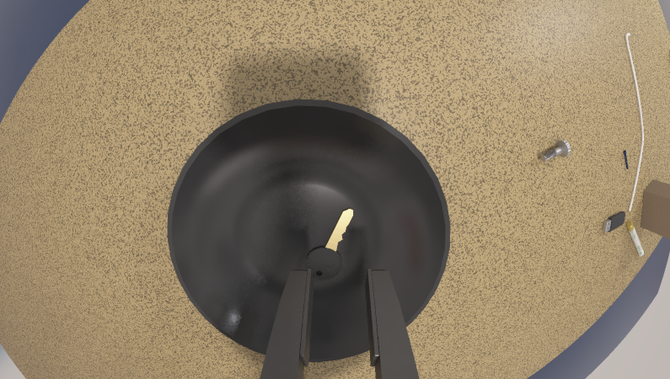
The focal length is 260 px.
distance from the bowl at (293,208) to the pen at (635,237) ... 44.4 cm.
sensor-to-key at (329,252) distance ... 15.5 cm.
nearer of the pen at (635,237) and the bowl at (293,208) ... The bowl.
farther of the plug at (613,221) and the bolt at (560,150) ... The plug.
